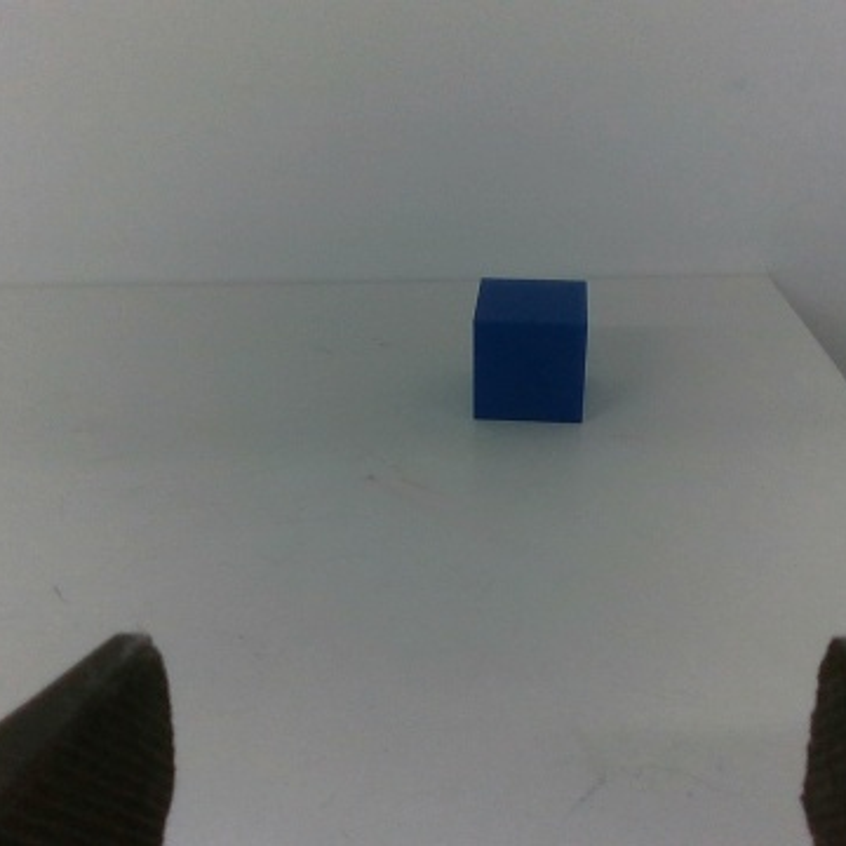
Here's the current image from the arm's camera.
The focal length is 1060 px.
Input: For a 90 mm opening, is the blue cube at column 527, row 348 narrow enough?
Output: Yes.
